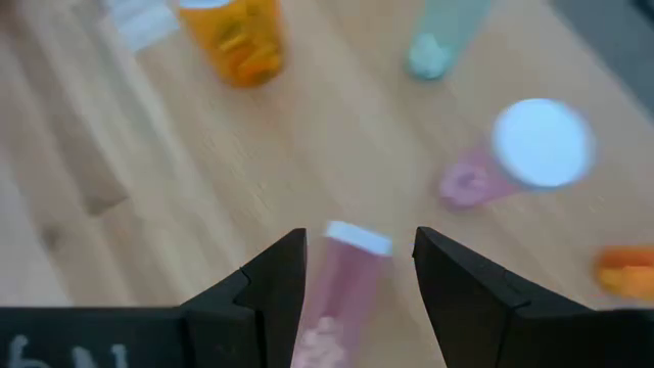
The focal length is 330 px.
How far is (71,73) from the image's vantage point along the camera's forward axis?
311 mm

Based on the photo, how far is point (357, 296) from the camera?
0.893 feet

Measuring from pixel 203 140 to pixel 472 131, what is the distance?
0.246 metres

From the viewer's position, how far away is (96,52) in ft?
1.034

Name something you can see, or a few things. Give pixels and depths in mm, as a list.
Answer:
- pink white-capped bottle [342, 281]: 274 mm

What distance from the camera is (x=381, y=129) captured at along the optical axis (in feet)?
0.994

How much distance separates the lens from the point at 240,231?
0.284 metres

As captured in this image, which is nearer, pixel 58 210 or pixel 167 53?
pixel 58 210

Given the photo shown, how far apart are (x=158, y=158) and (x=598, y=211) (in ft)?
1.297

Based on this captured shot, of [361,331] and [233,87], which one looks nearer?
[361,331]

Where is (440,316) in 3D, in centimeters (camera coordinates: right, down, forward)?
(2.8, 3.4, 8.5)

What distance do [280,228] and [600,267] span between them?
276 millimetres

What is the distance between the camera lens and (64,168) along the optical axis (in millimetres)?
294

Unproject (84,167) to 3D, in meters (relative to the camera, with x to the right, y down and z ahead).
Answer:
(-0.223, -0.016, 0.294)

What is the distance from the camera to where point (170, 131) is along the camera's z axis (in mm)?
301

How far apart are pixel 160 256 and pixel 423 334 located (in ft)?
0.753

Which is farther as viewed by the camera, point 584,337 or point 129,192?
point 129,192

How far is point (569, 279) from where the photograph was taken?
279mm
